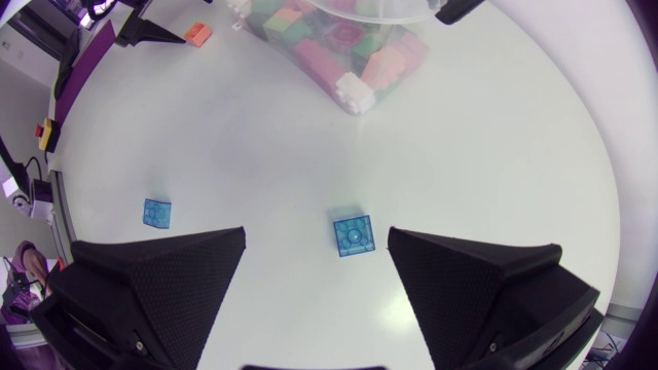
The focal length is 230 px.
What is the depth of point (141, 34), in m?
0.19
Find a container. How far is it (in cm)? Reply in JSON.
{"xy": [351, 40], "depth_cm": 11.2}
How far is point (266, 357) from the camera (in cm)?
19.7
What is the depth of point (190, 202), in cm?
23.7
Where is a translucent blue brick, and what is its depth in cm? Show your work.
Location: (353, 229)
Opposite edges: (336, 239), (371, 232)
Apparent span = √((371 − 336)² + (239 − 232)²) = 36 px
True span ≈ 3.1 cm
Depth = focal length × true span / apparent span = 230 × 3.1 / 36 = 19.8 cm
